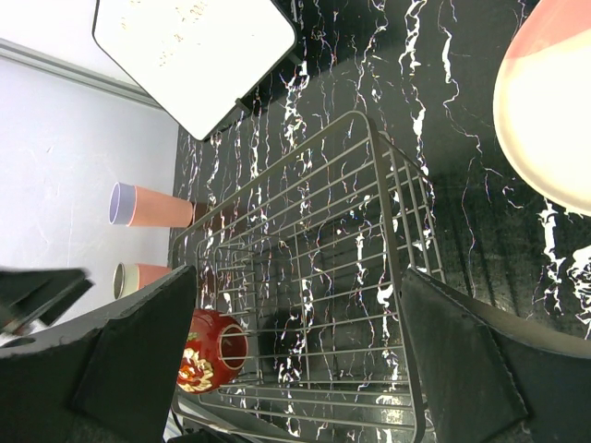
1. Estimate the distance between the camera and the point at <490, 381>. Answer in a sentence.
The distance from the camera to the point at <490, 381> is 0.077 metres.
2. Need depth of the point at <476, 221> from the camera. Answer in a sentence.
From the lens, the point at <476, 221> is about 0.317 metres away.
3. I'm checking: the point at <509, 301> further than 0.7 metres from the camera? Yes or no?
no
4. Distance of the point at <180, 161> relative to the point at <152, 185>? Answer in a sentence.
In the real scene, the point at <152, 185> and the point at <180, 161> are separated by 0.095 metres, point to point.
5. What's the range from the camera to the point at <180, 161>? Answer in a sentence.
The point at <180, 161> lies at roughly 0.925 metres from the camera.
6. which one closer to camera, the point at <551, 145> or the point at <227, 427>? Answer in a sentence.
Looking at the point at <551, 145> and the point at <227, 427>, the camera sits closer to the point at <551, 145>.
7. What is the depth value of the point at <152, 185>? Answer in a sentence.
Along the camera's viewing axis, the point at <152, 185> is 0.924 metres out.
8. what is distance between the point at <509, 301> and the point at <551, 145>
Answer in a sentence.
Measured in 3D, the distance from the point at <509, 301> to the point at <551, 145> is 0.124 metres.
